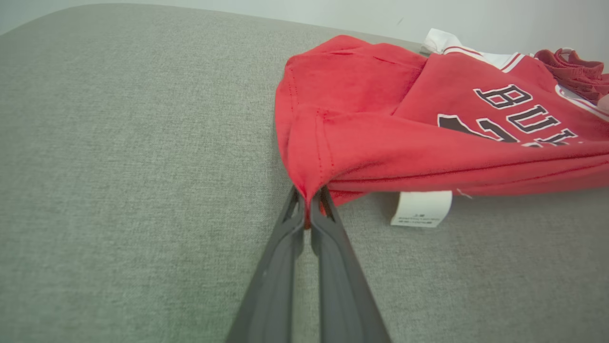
### Can you tell me whether the surface at (65,102) or the surface at (394,255) is closer to the camera? Format: JSON
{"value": "surface at (394,255)"}

### depth from camera for the surface at (63,168)
Give it in inches. A rough figure will do. Format: JSON
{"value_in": 5}

### Could you estimate how far the surface at (210,196) is from the camera, in inches? A rough figure will do. Format: JSON
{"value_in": 5}

### From this vantage point, how far off is the surface at (204,87), in inches? A rough figure will do. Format: JSON
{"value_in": 7}

### Not the pixel distance, the real one: how far is the surface at (539,243) from the surface at (65,102), in inches? A rough figure will do. Format: JSON
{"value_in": 13}

### Would you say the surface at (323,118) sits under 3.3 inches away from the camera? Format: JSON
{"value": false}

### Depth to the surface at (539,243), please. Give it in inches. A rough figure will do. Format: JSON
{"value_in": 6}

### What's the spatial distance between the surface at (323,118) and the surface at (63,168), in inches? A rough figure will do. Format: JSON
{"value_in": 6}

